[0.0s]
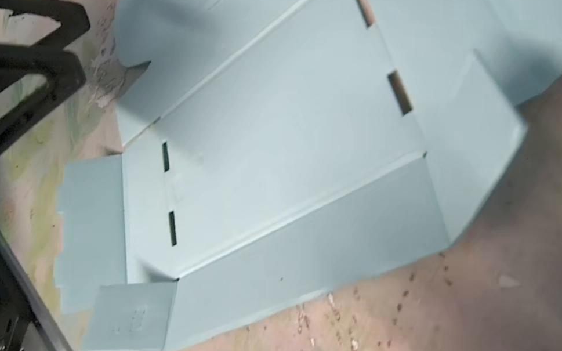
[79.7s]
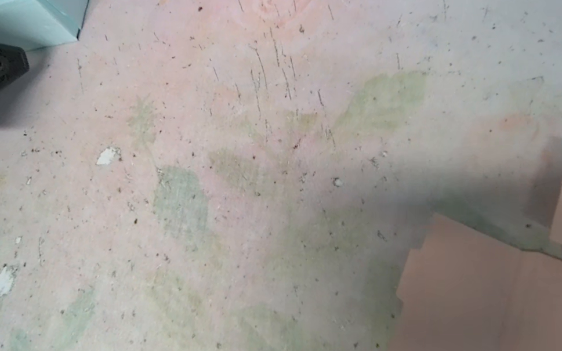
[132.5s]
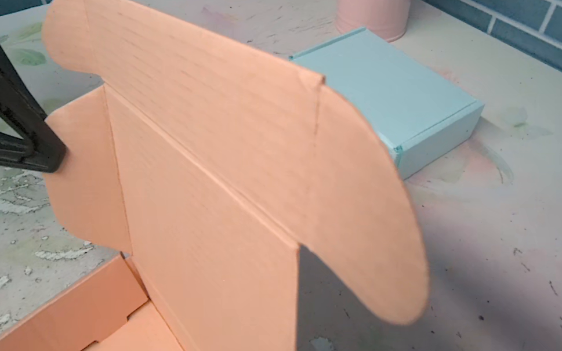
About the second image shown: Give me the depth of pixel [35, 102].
28.1 centimetres
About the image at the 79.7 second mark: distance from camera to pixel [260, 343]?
18.4 centimetres
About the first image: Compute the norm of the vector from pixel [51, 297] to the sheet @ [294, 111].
25.6 centimetres
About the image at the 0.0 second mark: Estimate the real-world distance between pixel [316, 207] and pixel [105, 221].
17.0 centimetres
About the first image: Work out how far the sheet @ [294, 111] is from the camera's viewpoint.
19.7 centimetres
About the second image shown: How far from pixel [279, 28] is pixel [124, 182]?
12.5 centimetres
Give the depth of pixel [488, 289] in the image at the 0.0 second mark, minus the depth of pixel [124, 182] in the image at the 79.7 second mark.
-9.6 centimetres
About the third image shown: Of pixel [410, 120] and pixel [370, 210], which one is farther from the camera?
pixel [410, 120]
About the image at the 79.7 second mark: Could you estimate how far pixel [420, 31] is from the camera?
19.9 centimetres
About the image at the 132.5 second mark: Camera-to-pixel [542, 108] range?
40.0 centimetres
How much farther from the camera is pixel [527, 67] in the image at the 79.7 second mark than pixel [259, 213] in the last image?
7.2 centimetres
